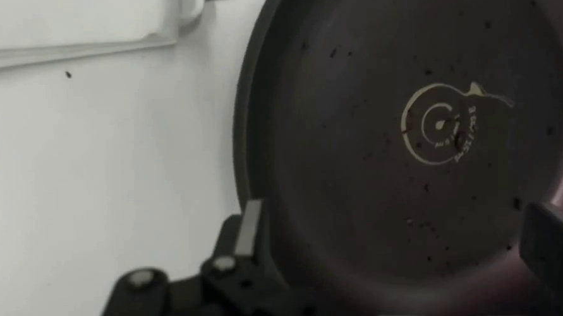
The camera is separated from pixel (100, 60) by 0.262 meters.
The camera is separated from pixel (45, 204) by 0.268 meters.
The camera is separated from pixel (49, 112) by 0.260 meters.
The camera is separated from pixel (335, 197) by 0.302 meters.
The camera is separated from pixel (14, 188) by 0.263 meters.
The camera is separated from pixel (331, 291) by 0.298 meters.
